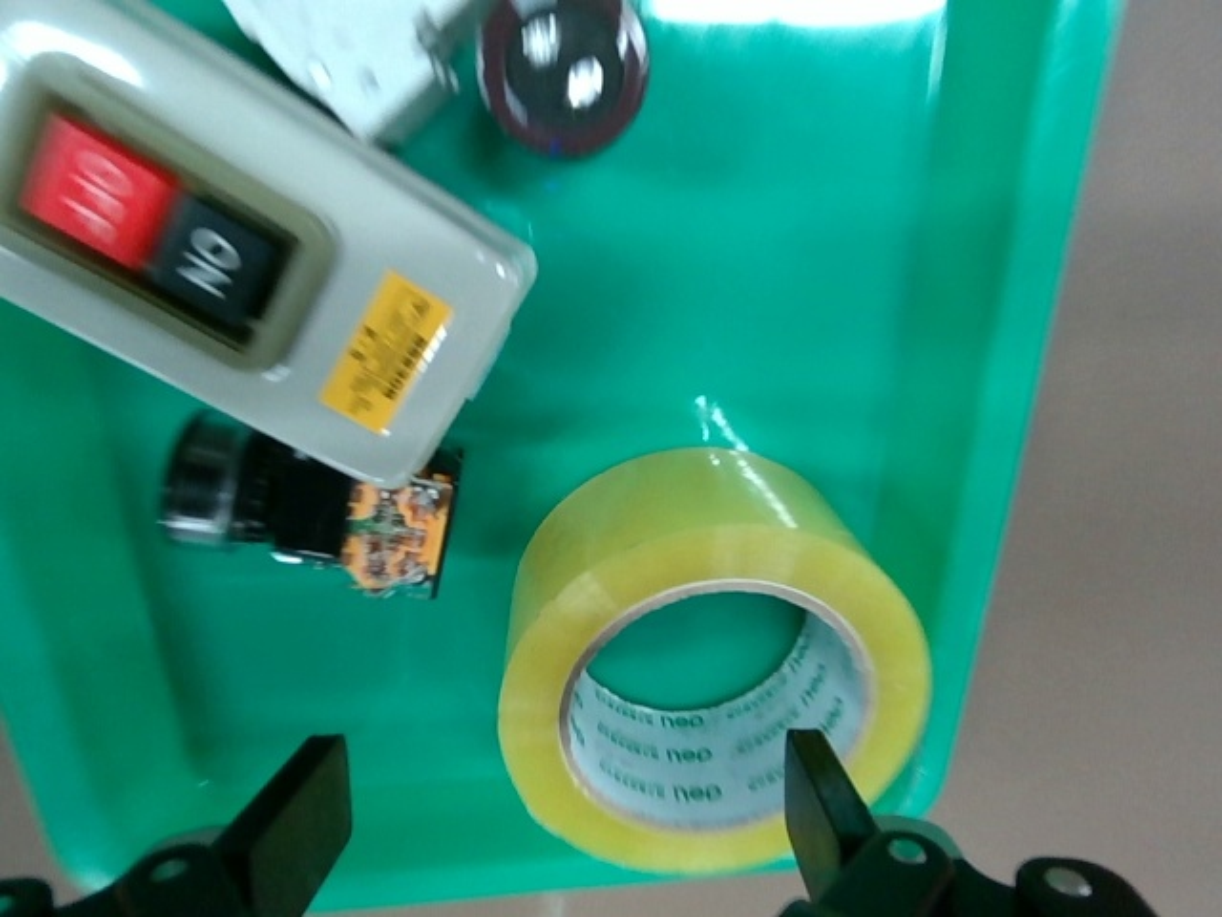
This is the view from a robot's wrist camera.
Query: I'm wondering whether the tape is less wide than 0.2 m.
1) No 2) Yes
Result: 2
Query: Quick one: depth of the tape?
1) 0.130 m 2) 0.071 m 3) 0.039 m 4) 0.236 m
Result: 4
